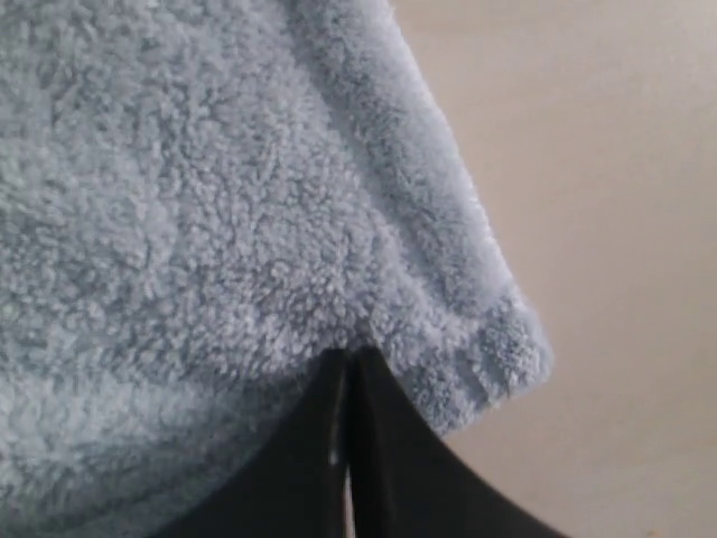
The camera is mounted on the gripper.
What's the z-distance of the towel at (169, 202) from the camera? Use millimetres. Return JSON.
Answer: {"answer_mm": 106}
What's the z-distance of pixel (646, 500) from the camera? Use millimetres. Return JSON.
Answer: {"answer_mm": 154}
What's the z-distance of pixel (53, 428) from the camera? Use millimetres. Return JSON.
Answer: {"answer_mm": 104}
What's the z-distance of pixel (262, 315) from the camera? Use millimetres. Return JSON.
Answer: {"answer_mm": 112}
What's the z-distance of pixel (643, 365) from the camera? Use millimetres. Return JSON.
Answer: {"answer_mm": 147}
What's the z-distance of pixel (428, 297) from the camera? Use millimetres. Return JSON.
Answer: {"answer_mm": 122}
